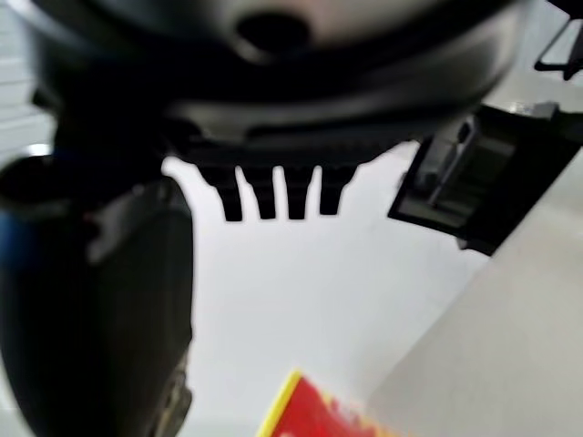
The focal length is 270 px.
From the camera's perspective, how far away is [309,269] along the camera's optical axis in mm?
906

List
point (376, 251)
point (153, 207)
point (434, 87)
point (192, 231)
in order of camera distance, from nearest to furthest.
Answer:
point (434, 87), point (153, 207), point (192, 231), point (376, 251)

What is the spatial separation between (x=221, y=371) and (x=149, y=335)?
28.13 inches

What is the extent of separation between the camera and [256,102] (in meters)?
0.053

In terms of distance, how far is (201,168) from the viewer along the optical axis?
0.102 metres

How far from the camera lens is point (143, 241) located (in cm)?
7.1

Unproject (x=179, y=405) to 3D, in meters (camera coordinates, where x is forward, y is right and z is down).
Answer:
(0.104, -0.042, 0.067)

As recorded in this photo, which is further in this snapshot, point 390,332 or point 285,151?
point 390,332

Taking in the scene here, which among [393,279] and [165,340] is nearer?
[165,340]

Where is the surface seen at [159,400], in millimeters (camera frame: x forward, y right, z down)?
(88, -42, 55)

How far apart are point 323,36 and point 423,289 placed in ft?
3.406

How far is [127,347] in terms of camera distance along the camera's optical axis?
70 millimetres

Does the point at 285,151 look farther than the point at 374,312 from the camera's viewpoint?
No

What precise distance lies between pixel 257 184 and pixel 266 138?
0.168 feet

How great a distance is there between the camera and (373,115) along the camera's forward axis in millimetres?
57

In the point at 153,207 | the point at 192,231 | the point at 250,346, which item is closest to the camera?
the point at 153,207

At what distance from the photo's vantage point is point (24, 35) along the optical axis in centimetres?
4.0

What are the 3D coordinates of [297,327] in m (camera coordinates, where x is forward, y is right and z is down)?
(0.787, 0.019, 0.285)

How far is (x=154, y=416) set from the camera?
0.087 metres

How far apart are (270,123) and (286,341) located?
30.50 inches

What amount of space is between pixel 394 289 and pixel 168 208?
95.6 cm

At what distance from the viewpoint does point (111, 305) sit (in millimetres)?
61
